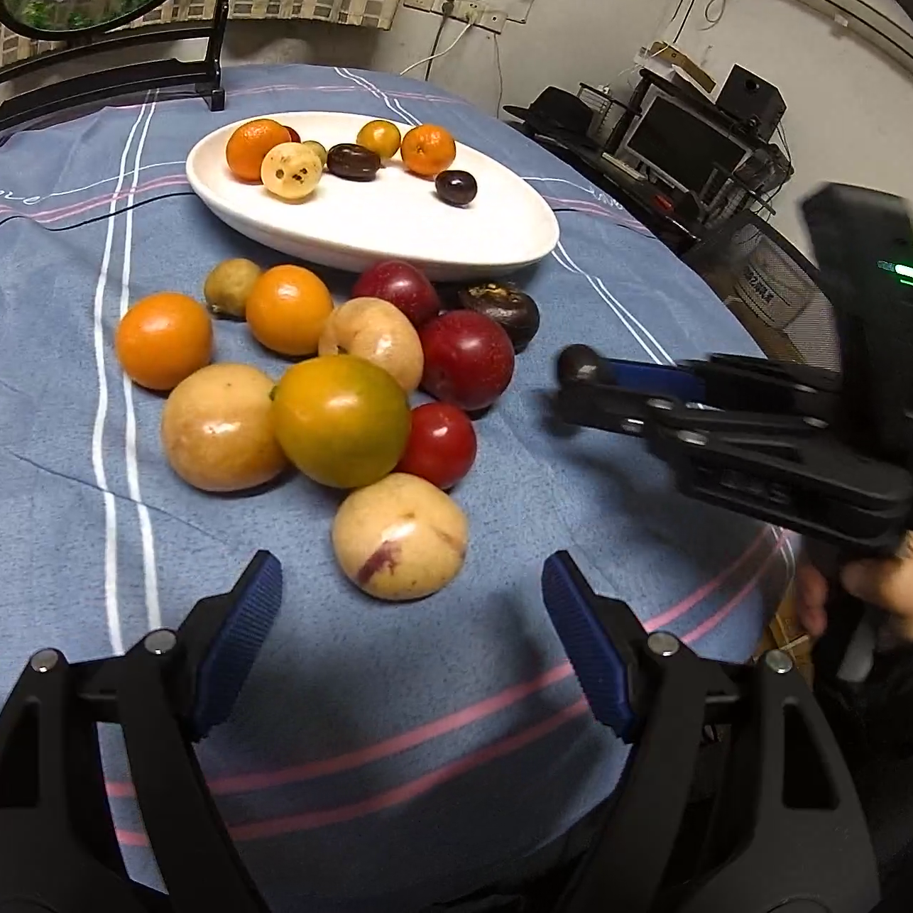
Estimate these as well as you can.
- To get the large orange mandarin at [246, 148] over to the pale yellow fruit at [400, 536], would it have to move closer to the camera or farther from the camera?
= closer
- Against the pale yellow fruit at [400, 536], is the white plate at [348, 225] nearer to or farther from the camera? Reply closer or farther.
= farther
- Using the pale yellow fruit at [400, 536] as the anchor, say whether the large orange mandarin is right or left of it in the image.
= left
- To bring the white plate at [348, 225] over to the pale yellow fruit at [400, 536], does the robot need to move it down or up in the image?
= down
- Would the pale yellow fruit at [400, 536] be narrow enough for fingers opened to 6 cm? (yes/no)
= yes
